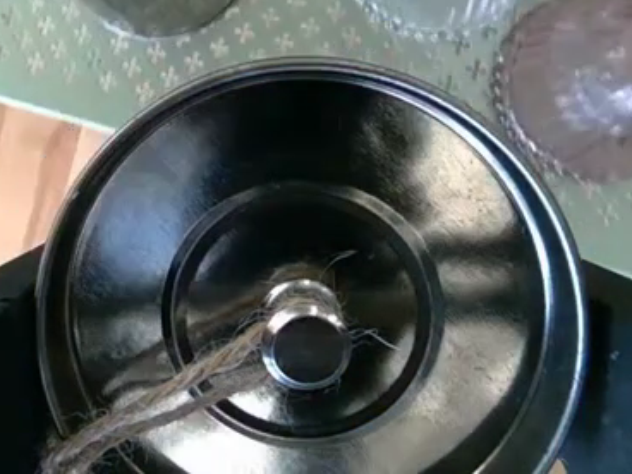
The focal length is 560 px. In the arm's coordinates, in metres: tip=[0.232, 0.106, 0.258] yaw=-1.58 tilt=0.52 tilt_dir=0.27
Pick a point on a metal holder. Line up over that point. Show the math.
Metal holder: at (306, 289)
Going straight down, the gripper lands at: (294, 268)
Error right in the image ≈ 0.004 m
Error up in the image ≈ -0.002 m
Image right, in the arm's axes = (cos(yaw), sin(yaw)) = (cos(-1.58), sin(-1.58)) = (-0.009, -1.000)
Image up, in the arm's axes = (-sin(yaw), cos(yaw)) = (1.000, -0.009)
Move = error right · image right + error up · image up = 0.004 · (-0.009, -1.000) + (-0.002) · (1.000, -0.009) = (-0.002, -0.004) m
Target = tip + move = (0.232, 0.106) + (-0.002, -0.004) = (0.230, 0.102) m
Distance to move = √((-0.002)² + (-0.004)²) = 0.004 m
Lined up already (within 0.02 m)? 0.004 < 0.02, so yes
